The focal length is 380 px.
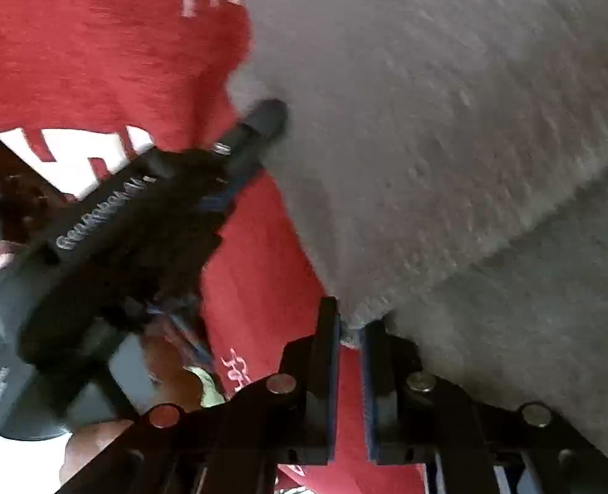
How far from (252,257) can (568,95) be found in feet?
0.712

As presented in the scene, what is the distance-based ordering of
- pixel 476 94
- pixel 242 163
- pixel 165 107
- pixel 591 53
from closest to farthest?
pixel 591 53
pixel 476 94
pixel 242 163
pixel 165 107

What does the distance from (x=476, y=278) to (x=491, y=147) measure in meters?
0.033

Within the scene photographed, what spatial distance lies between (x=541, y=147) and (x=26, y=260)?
12.6cm

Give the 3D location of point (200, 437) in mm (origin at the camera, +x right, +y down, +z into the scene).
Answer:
(-23, 42, 74)

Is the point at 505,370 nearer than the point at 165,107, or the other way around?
the point at 505,370

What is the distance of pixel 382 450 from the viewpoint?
73 millimetres

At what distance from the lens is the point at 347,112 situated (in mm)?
118

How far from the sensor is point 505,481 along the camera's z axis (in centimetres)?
6.2

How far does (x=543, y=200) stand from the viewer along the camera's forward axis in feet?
0.222

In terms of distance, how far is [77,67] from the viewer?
20.0 centimetres

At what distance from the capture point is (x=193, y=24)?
19.8 centimetres

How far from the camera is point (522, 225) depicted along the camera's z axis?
0.241 ft

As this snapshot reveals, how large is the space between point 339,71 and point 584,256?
0.307ft

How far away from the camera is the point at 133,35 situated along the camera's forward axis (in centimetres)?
18.3

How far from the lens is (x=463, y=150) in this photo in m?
0.083

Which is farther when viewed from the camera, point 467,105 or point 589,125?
point 467,105

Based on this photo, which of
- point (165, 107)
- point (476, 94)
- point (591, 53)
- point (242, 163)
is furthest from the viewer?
point (165, 107)

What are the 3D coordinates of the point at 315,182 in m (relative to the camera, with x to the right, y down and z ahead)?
(0.004, -0.024, 0.141)

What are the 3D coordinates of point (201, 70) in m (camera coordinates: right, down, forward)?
(-0.072, -0.118, 0.232)

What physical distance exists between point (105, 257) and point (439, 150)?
0.099 meters

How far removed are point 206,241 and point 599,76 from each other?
0.459 feet

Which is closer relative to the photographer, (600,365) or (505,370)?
(600,365)
